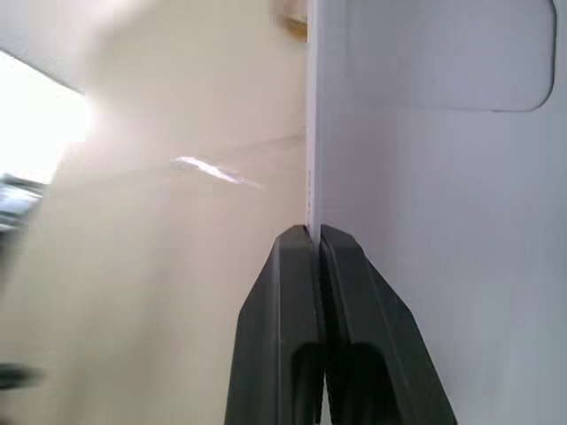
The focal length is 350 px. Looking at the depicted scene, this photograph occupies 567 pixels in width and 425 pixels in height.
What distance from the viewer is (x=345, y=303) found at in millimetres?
64

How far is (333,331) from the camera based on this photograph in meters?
0.064

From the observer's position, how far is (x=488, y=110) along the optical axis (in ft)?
0.415

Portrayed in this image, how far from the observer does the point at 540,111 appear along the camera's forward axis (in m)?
0.132

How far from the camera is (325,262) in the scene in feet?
0.247

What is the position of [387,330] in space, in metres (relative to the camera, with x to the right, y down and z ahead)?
(0.019, 0.021, 0.061)

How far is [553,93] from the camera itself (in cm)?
13.5

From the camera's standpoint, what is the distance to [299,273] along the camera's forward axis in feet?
0.229

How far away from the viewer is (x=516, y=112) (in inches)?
5.10

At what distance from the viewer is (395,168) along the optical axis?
0.111 meters

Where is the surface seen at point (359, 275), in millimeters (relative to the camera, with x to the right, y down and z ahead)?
(16, 13, 69)

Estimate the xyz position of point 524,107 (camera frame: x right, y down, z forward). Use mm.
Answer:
(93, -39, 131)
